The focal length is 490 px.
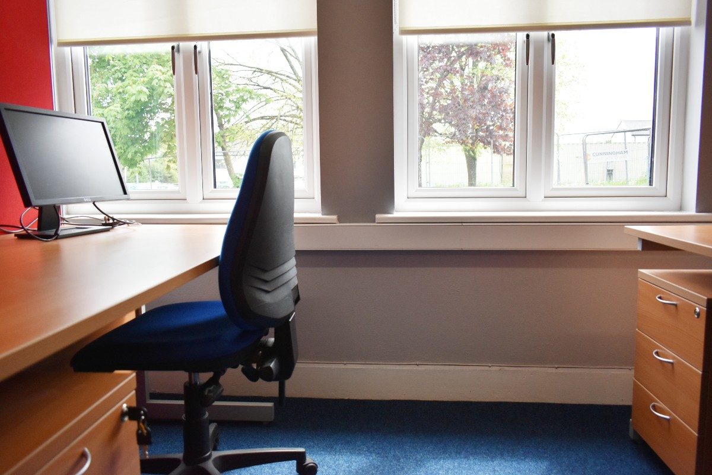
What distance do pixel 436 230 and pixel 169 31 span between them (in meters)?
1.47

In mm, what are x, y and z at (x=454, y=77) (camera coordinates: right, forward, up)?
(436, 2191, 710)

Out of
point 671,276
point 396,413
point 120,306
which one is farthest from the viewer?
point 396,413

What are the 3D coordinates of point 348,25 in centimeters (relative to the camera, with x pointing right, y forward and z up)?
(-3, 206, 88)

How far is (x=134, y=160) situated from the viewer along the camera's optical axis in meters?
2.38

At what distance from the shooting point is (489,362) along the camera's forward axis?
2.16 metres

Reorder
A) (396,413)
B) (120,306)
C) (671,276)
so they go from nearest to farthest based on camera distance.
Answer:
(120,306) < (671,276) < (396,413)

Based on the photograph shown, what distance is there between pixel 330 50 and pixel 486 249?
1.06 meters

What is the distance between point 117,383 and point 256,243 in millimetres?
427

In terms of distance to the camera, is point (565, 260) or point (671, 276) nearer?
point (671, 276)

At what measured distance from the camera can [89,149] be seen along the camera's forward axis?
6.04 feet

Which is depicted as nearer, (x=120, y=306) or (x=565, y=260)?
(x=120, y=306)

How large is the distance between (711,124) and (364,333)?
167 cm

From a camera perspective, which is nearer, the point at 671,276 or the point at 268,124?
the point at 671,276

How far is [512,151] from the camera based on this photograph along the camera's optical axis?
7.29ft

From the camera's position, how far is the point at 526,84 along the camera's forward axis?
2164mm

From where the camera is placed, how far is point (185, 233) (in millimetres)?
1812

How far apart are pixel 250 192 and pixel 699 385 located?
1351mm

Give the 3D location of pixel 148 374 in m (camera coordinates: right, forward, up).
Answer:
(-0.90, 2.15, -0.60)

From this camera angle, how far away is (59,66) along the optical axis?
2.33 m

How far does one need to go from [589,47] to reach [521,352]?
1.36 m

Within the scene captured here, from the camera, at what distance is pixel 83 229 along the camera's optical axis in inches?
69.2

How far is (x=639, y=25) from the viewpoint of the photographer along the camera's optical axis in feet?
6.63
